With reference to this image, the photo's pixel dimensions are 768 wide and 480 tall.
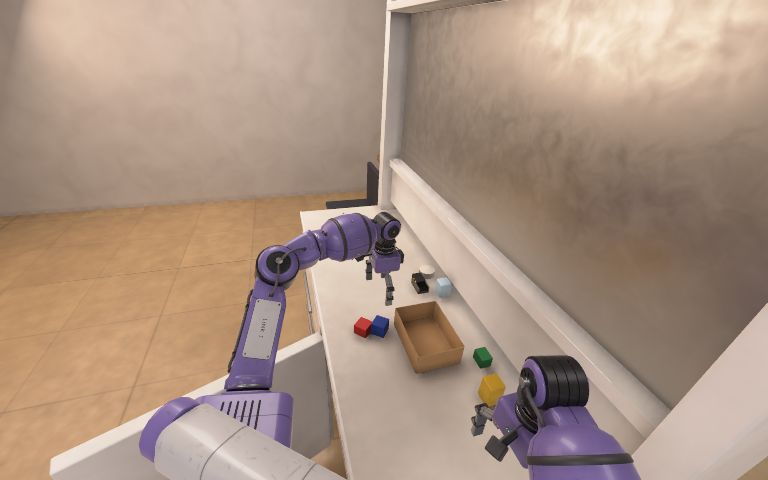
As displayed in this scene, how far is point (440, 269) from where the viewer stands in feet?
4.909

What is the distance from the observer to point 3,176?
3299mm

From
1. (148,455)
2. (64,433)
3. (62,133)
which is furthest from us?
(62,133)

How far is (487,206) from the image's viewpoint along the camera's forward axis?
1093 millimetres

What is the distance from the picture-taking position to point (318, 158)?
4.143 metres

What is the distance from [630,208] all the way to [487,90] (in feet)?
1.919

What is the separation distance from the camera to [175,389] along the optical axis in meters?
1.904

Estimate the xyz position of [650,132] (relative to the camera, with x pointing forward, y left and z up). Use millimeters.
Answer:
(589, -484, 195)

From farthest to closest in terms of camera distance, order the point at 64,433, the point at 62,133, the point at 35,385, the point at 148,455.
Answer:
the point at 62,133, the point at 35,385, the point at 64,433, the point at 148,455

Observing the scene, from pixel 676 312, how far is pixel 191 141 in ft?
13.913

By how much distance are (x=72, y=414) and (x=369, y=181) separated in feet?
8.145

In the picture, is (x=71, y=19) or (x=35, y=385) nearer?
(x=35, y=385)

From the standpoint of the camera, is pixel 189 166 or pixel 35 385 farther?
pixel 189 166

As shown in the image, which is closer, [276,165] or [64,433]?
[64,433]

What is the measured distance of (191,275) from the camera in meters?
2.797

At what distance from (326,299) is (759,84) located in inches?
47.61

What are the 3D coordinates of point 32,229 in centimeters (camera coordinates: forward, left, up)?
(328.6, 356.2, 10.6)

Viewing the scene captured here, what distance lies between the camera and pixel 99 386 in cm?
189.6

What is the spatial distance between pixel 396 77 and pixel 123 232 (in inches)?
130.10

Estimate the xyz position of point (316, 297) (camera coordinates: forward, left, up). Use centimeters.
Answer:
(129.3, 26.9, -22.9)

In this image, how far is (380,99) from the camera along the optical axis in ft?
13.101

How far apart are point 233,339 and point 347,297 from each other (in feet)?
4.492

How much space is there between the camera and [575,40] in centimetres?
71.2
